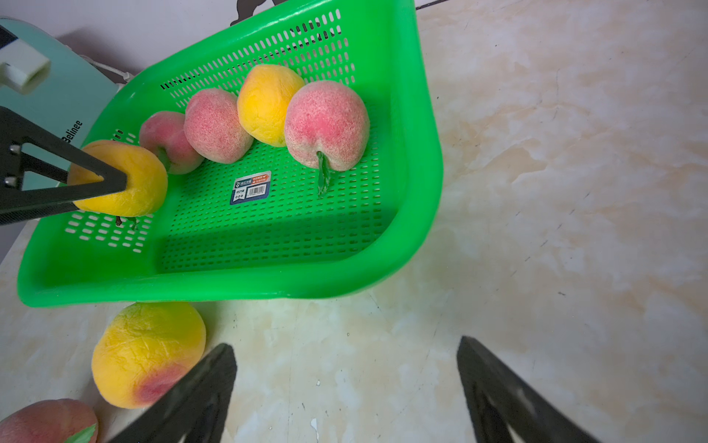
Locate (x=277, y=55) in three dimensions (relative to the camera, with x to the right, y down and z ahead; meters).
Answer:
(-0.075, -0.161, 0.270)

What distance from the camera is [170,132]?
307 millimetres

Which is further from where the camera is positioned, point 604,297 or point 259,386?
point 259,386

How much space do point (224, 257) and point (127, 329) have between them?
0.10m

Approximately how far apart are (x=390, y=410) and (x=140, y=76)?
1.417 feet

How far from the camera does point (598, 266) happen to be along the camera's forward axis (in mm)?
164

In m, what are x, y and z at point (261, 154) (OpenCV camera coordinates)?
(-0.109, -0.073, 0.317)

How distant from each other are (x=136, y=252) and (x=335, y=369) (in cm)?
27.6

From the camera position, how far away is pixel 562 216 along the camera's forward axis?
182 mm

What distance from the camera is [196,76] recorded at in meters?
0.30

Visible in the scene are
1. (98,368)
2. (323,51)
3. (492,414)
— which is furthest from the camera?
(323,51)

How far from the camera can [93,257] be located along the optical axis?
0.883 ft

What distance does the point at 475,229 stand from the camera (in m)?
0.20

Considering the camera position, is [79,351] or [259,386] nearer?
[259,386]

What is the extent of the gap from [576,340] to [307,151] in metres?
0.23

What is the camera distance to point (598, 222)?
6.81 inches

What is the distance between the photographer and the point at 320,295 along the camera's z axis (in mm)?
127
